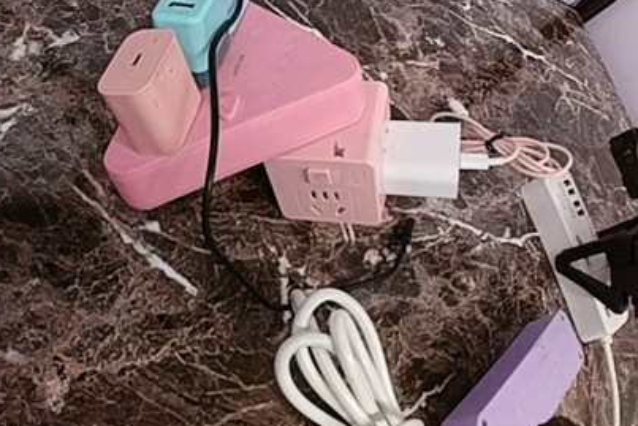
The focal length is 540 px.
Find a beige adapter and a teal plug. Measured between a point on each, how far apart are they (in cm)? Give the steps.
Beige adapter: at (146, 84), depth: about 21.6 cm
Teal plug: at (192, 11), depth: about 23.7 cm
Offset across the image: about 4.0 cm
Depth offset = 23.7 - 21.6 = 2.1 cm
Total distance = sqrt(offset across the image^2 + depth offset^2) = sqrt(4.0^2 + 2.1^2) = 4.5 cm
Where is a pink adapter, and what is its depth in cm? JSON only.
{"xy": [290, 87], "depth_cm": 26.1}
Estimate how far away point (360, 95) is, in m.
0.269
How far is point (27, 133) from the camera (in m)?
0.260
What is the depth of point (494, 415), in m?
0.288
